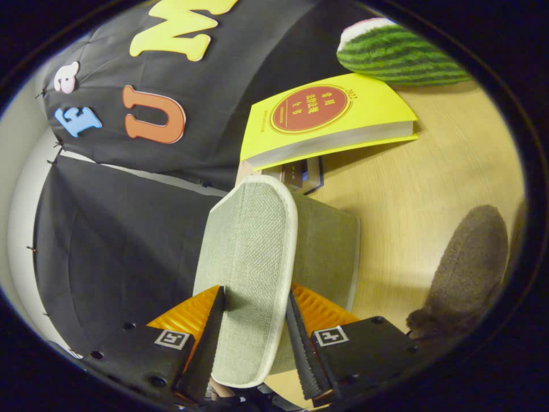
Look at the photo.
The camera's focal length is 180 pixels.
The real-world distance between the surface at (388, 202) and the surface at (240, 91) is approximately 51.4 centimeters.
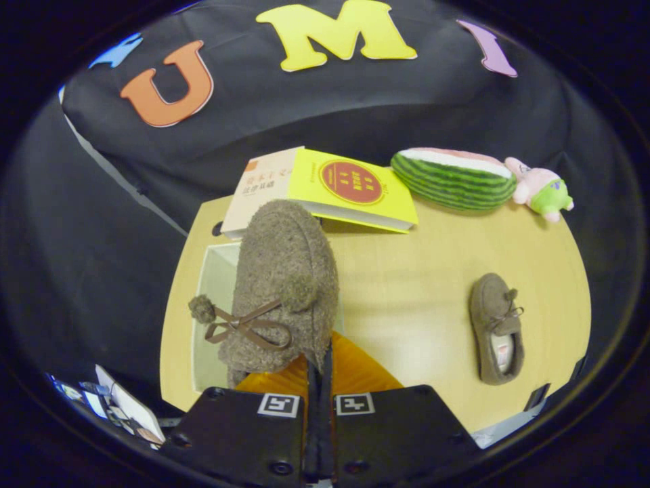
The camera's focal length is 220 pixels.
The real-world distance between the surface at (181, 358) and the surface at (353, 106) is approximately 87.3 centimeters.
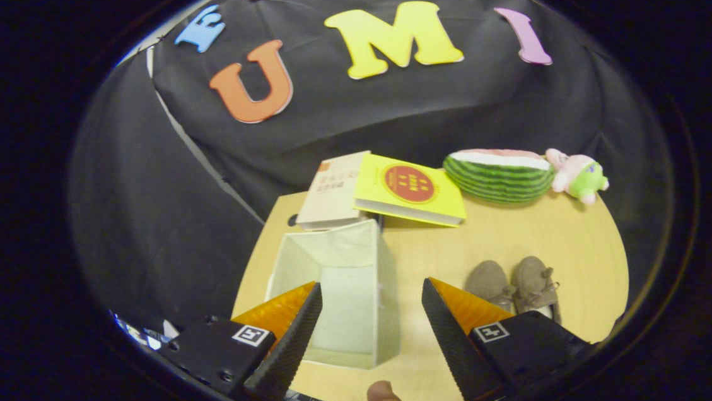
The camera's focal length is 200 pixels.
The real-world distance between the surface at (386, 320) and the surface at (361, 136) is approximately 60.6 centimeters.
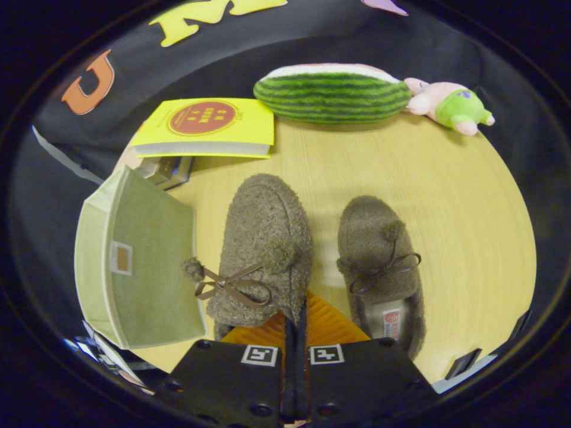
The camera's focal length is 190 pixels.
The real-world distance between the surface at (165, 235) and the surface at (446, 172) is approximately 47.5 centimeters.
